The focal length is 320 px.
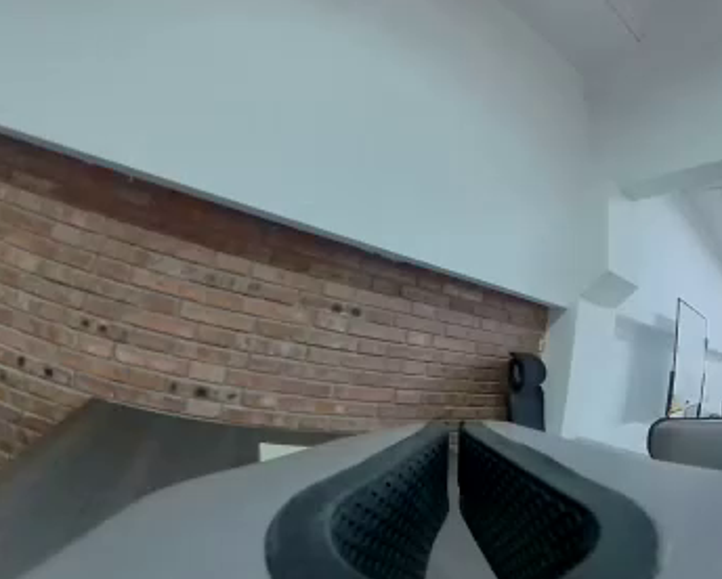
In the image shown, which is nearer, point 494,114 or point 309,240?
point 309,240

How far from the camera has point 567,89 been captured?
59.37 inches

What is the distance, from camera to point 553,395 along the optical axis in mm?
1364

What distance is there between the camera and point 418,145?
112.3 cm

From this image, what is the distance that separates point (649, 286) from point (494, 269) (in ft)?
5.30

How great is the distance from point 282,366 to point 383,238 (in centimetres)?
54.8

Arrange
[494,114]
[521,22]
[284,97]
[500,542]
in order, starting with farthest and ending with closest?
[521,22]
[494,114]
[284,97]
[500,542]

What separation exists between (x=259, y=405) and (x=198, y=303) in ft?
1.25

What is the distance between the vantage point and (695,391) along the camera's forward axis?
178.8 centimetres

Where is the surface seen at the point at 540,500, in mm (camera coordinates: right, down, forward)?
(42, 55, 64)

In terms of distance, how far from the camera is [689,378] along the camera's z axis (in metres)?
1.69

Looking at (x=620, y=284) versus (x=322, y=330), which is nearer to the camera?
(x=322, y=330)

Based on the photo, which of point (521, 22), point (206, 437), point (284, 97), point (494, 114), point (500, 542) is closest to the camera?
point (500, 542)

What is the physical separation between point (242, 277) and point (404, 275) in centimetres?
58.7

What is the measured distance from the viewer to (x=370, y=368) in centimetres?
119.3

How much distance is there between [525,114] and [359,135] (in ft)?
3.16

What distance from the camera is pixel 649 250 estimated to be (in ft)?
5.70

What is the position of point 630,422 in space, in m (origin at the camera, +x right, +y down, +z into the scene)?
(1.755, 0.973, 1.571)

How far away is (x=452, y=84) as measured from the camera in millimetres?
1186

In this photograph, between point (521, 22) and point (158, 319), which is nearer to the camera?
point (158, 319)

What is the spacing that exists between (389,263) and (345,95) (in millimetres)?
641

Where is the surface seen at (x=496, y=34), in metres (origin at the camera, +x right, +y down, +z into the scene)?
(0.654, -1.401, 1.306)

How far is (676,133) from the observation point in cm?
96.7
